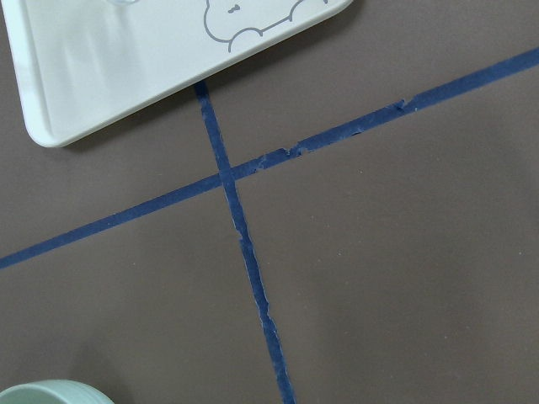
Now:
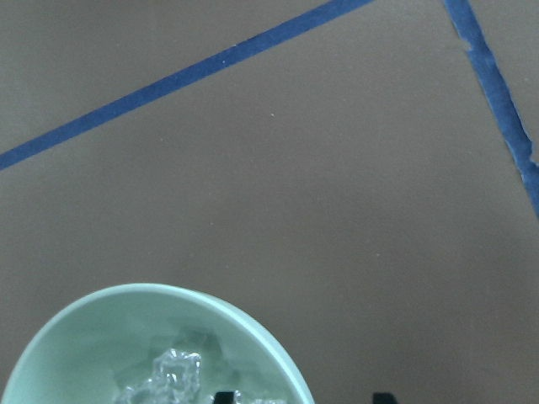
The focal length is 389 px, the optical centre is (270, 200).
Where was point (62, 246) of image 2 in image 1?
[20, 330]
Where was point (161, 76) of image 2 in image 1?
[74, 227]
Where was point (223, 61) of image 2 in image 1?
[109, 223]
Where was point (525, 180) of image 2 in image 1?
[263, 327]
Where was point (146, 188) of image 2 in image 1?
[66, 300]
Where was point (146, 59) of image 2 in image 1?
[66, 214]
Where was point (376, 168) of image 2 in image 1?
[188, 307]
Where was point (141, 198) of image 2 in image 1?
[63, 306]
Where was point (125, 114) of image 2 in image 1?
[54, 249]
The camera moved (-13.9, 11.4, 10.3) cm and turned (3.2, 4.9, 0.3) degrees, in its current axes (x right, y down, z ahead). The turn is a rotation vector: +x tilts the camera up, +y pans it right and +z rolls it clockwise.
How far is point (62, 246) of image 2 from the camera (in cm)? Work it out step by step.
Same point in image 1: (20, 330)
Lens distortion: small
Corrected for the turn = (20, 330) rotated by (-3.2, -4.9, -0.3) degrees = (-35, 365)
Shift in y = 365 − 246 = 119 px
Pixels from centre = 365 − 200 = 165 px
Depth = (focal length × move down − pixels from centre × move ahead) / shift = (389 × 11.4 − 165 × 10.3) / 119 = (4434.6 − 1699.5) / 119 = 2735.1 / 119 = 23.0 cm
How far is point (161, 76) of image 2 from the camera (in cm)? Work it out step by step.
Same point in image 1: (74, 227)
Lens distortion: small
Corrected for the turn = (74, 227) rotated by (-3.2, -4.9, -0.3) degrees = (29, 252)
Shift in y = 252 − 76 = 176 px
Pixels from centre = 252 − 200 = 52 px
Depth = (focal length × move down − pixels from centre × move ahead) / shift = (389 × 11.4 − 52 × 10.3) / 176 = (4434.6 − 535.6) / 176 = 3899 / 176 = 22.2 cm
